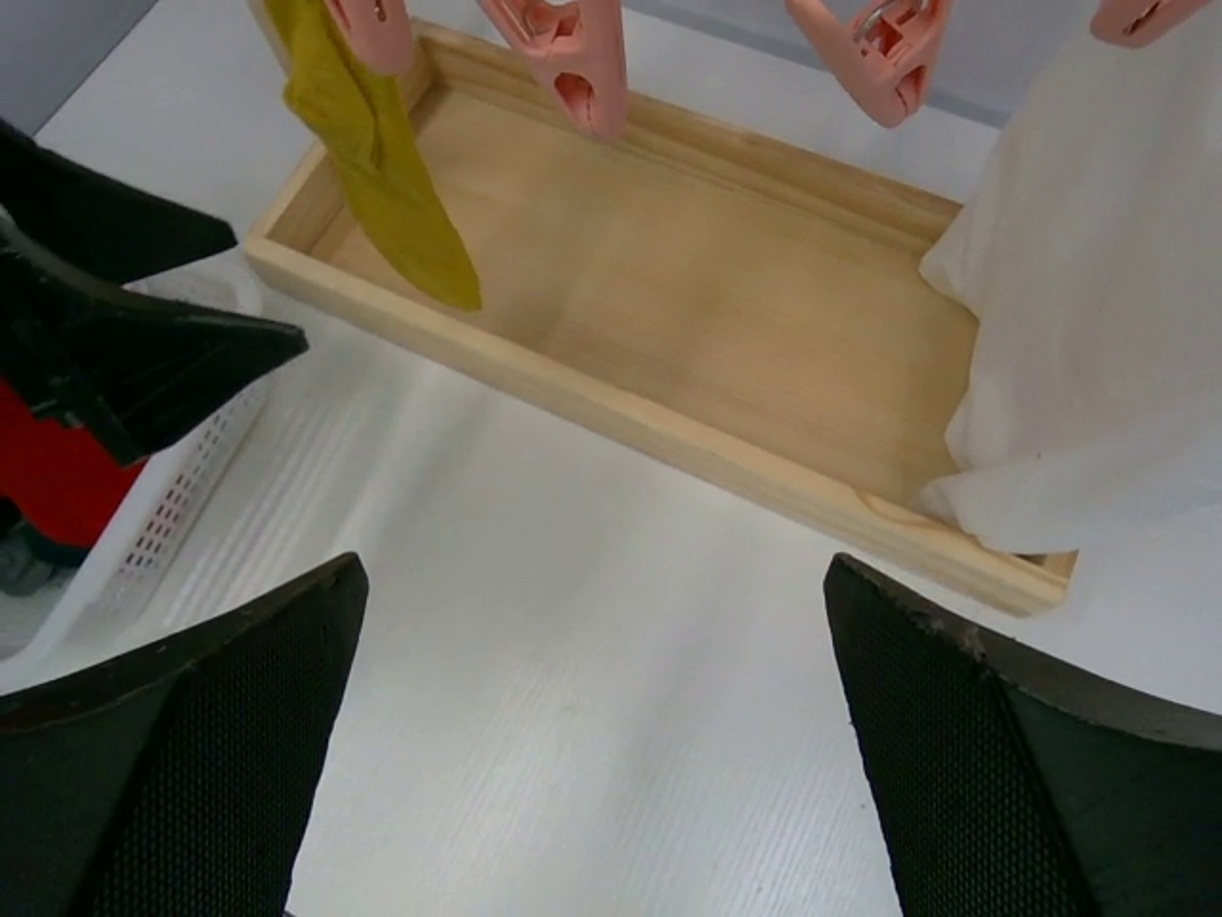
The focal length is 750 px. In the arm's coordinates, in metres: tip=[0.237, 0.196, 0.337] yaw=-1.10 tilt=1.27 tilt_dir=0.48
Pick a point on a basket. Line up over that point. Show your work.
Basket: at (83, 616)
Going straight down, the gripper lands at: (624, 706)
Error right in the image ≈ -0.279 m
Error up in the image ≈ 0.038 m
Image right, in the arm's axes = (cos(yaw), sin(yaw)) = (cos(-1.10), sin(-1.10)) = (0.454, -0.891)
Image up, in the arm's axes = (-sin(yaw), cos(yaw)) = (0.891, 0.454)
Move = error right * image right + error up * image up = -0.279 * (0.454, -0.891) + 0.038 * (0.891, 0.454) = (-0.093, 0.266) m
New position = tip + move = (0.237, 0.196) + (-0.093, 0.266) = (0.144, 0.462) m
Distance to move = sqrt((-0.093)^2 + 0.266^2) = 0.282 m
Lined up to begin with (within 0.02 m)? 0.282 >= 0.02, so no
